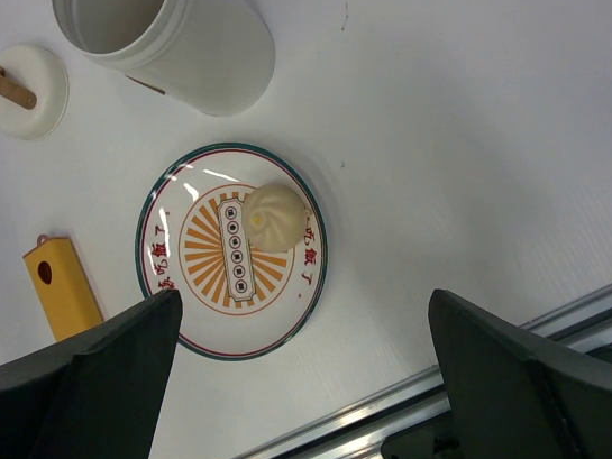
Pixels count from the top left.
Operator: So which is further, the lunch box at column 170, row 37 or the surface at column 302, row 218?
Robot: the surface at column 302, row 218
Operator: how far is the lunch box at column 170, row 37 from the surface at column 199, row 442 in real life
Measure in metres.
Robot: around 0.371 m
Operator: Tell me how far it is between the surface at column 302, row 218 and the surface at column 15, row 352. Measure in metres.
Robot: around 0.410 m
